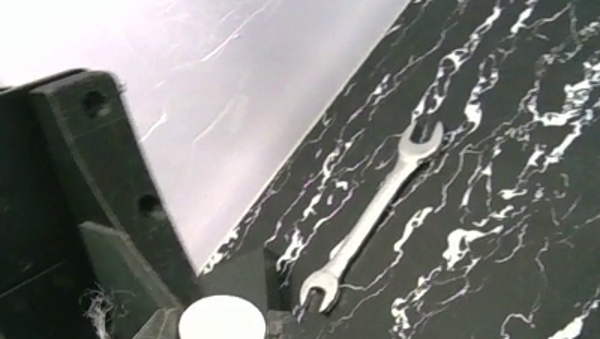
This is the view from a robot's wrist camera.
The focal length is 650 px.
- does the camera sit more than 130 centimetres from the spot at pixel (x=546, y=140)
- no
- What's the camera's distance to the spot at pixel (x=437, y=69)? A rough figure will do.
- 71 centimetres
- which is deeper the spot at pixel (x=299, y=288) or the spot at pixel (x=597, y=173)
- the spot at pixel (x=299, y=288)
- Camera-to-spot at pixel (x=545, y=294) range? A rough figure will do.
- 52 centimetres
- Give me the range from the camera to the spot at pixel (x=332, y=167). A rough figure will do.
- 73 centimetres
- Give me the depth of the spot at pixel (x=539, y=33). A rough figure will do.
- 66 centimetres
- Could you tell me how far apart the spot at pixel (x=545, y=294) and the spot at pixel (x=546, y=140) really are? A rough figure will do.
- 14 centimetres
